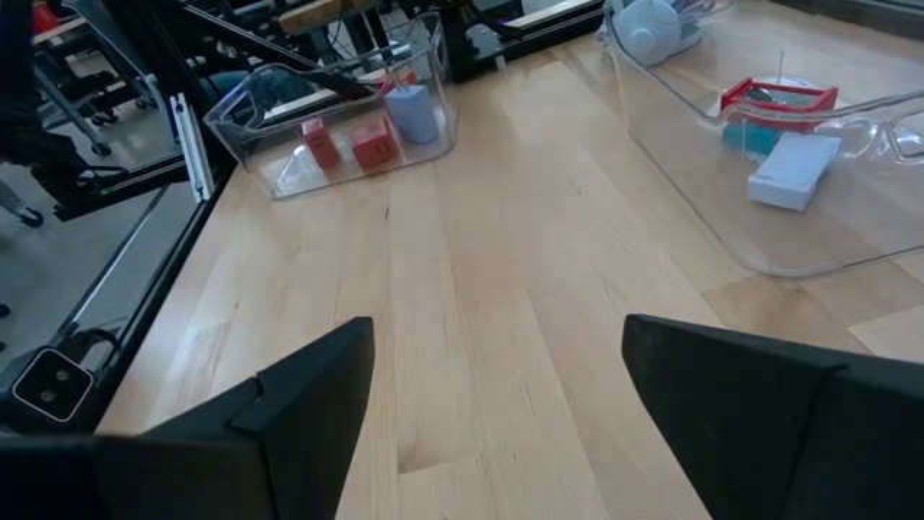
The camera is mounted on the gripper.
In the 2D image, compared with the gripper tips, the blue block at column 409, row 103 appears higher.
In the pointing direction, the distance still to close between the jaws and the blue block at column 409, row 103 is 41.4 cm.
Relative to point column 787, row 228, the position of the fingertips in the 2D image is lower.
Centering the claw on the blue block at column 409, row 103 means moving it 6.4 cm left and 3.7 cm up.
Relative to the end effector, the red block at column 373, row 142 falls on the left.
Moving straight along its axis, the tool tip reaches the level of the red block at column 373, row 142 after 41.7 cm.
